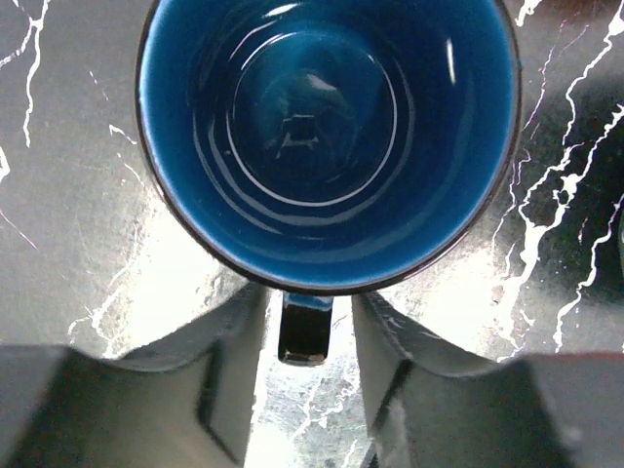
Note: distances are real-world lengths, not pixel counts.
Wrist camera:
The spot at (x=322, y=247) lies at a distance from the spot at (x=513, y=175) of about 118 millimeters.
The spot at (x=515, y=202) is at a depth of 183 millimeters.
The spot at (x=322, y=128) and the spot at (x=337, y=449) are 177 millimeters apart.
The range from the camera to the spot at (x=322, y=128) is 155 millimeters.
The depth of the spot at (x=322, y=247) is 114 millimeters.
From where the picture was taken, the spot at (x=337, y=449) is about 215 millimeters away.
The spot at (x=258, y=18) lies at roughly 130 millimeters from the camera.
